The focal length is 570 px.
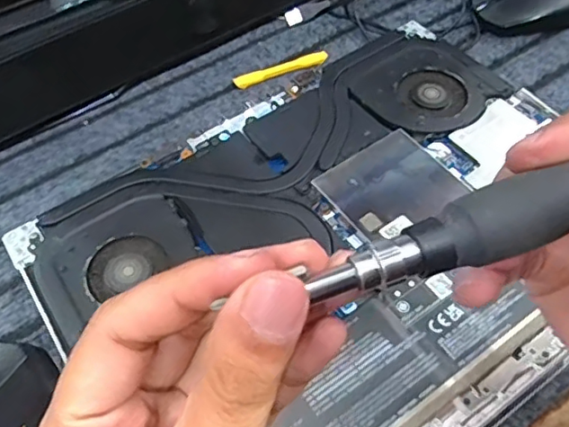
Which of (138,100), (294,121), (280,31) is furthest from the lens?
(280,31)

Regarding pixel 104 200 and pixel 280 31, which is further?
pixel 280 31

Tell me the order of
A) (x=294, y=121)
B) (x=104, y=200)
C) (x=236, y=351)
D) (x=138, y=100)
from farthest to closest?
(x=138, y=100) > (x=294, y=121) > (x=104, y=200) > (x=236, y=351)

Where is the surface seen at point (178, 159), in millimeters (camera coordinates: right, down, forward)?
(-73, -37, 387)

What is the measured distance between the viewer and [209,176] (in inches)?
14.76

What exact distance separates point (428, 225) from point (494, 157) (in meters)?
0.249

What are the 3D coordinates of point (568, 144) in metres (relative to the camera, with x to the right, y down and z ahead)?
(0.081, -0.020, 0.169)

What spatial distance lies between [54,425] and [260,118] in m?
0.288

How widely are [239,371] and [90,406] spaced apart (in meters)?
0.045

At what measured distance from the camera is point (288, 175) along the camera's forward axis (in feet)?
1.234

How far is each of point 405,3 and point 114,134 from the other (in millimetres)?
287

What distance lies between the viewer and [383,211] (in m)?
0.360

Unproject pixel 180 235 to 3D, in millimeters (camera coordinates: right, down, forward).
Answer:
(-65, 13, 350)

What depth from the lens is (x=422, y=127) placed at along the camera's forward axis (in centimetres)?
40.0

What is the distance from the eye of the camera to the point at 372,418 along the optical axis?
0.294 meters

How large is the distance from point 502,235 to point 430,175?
227 mm

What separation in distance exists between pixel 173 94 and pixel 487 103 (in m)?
0.238

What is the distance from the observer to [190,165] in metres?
0.381

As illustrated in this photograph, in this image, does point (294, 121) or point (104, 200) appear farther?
point (294, 121)

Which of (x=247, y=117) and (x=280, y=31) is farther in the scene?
(x=280, y=31)

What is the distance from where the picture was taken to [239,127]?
0.402 m

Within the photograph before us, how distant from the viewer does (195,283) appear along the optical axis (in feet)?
0.489

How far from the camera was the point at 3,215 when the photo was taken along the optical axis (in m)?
0.383
